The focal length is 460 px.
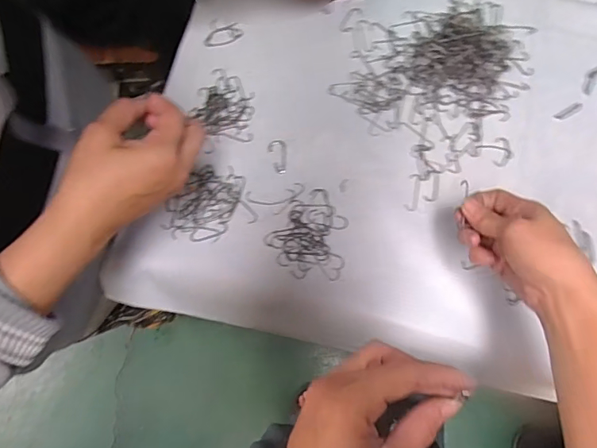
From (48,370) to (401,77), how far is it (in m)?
1.135

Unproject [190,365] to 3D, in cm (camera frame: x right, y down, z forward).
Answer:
(-27.9, 36.5, 117.8)

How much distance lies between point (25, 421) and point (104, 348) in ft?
0.824

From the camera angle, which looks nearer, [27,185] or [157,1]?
[27,185]

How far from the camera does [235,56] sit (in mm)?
518

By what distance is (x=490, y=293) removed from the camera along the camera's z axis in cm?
44.8

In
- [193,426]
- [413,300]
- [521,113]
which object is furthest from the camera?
[193,426]

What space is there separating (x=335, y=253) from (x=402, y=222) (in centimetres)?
7.7

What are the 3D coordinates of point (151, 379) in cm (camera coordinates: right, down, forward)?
(-37.8, 39.9, 117.5)

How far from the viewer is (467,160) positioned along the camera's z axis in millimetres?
482

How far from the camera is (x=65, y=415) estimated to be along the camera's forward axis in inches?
46.08

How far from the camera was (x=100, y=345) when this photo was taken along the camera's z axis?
1186 millimetres

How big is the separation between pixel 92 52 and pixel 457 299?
2.004 ft

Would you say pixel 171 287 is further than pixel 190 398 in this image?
No

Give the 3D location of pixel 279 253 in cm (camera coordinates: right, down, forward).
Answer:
(-1.9, 3.0, 45.5)

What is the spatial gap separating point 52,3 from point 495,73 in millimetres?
570

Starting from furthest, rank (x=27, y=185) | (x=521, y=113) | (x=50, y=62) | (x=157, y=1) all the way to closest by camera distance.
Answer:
(x=157, y=1)
(x=521, y=113)
(x=50, y=62)
(x=27, y=185)

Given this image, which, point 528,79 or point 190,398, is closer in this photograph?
point 528,79

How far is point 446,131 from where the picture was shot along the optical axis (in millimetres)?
492

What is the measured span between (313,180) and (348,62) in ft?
0.479

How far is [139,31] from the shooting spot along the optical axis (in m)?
0.691

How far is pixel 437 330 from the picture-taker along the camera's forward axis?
17.51 inches

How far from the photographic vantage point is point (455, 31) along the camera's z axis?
20.06 inches
